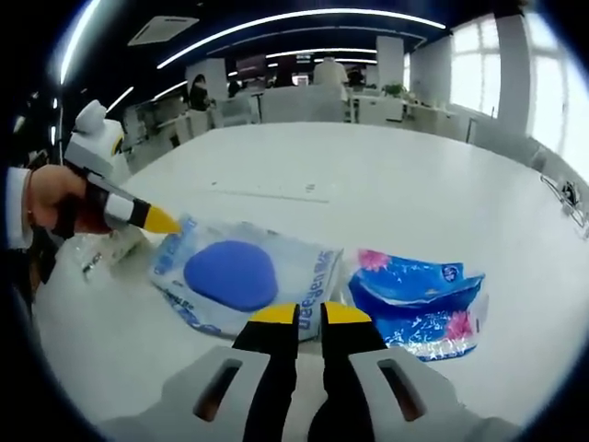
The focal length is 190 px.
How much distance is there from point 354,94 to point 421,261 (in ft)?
10.01

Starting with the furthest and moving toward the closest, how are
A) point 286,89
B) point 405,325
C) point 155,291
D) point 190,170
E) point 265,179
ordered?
point 286,89, point 190,170, point 265,179, point 155,291, point 405,325

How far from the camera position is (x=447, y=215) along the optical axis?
0.801ft

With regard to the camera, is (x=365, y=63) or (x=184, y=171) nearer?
(x=184, y=171)

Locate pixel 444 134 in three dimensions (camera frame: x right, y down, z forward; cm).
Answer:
(216.2, -123.9, 225.9)

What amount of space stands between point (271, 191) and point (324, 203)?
3.83 inches

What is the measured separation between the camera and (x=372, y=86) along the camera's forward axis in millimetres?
4230

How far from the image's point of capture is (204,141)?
70.6 cm

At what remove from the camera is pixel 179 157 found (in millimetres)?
575

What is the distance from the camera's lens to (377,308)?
0.442 ft

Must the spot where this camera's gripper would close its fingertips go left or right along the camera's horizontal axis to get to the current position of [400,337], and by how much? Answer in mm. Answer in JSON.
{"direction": "right", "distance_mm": 66}

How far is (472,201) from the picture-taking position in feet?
0.89

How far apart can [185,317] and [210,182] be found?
296 millimetres

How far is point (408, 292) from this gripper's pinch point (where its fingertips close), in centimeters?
7.5

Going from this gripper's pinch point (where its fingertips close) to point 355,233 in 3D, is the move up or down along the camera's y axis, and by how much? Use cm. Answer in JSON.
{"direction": "up", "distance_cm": 3.3}

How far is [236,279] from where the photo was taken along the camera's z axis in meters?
0.17

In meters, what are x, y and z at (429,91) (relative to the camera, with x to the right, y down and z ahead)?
(3.207, -3.191, 3.517)

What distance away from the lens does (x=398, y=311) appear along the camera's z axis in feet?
0.43

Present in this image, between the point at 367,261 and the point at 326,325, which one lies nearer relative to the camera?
the point at 326,325

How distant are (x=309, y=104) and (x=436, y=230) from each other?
95.1cm

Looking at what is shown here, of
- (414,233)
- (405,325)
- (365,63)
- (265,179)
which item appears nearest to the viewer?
(405,325)

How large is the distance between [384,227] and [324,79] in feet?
8.31

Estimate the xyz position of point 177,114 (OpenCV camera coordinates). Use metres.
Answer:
(-3.248, -2.540, 3.658)

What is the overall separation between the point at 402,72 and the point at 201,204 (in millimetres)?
6043

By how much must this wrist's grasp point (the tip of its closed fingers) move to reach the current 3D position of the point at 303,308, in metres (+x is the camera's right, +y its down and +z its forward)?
(-0.013, 0.017, 0.012)

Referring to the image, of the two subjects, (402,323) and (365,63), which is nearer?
(402,323)

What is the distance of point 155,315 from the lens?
0.466 ft
